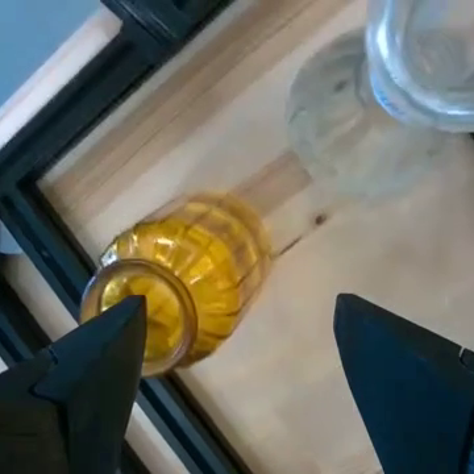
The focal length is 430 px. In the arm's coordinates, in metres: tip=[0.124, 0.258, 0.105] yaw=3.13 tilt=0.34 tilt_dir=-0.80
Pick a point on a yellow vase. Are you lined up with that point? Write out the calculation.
Yellow vase: pixel (178, 283)
Going straight down, the gripper lands at: (282, 252)
Offset right in the image ≈ -0.023 m
Offset up in the image ≈ 0.004 m
Image right, in the arm's axes = (cos(yaw), sin(yaw)) = (cos(3.13), sin(3.13)) = (-1.000, 0.012)
Image up, in the arm's axes = (-sin(yaw), cos(yaw)) = (-0.012, -1.000)
Move = offset right * image right + offset up * image up = -0.023 * (-1.000, 0.012) + 0.004 * (-0.012, -1.000) = (0.023, -0.004) m
New position = tip + move = (0.124, 0.258) + (0.023, -0.004) = (0.147, 0.254) m
Distance to move = sqrt(0.023^2 + (-0.004)^2) = 0.023 m
Lined up (within 0.02 m)? 0.023 >= 0.02, so no
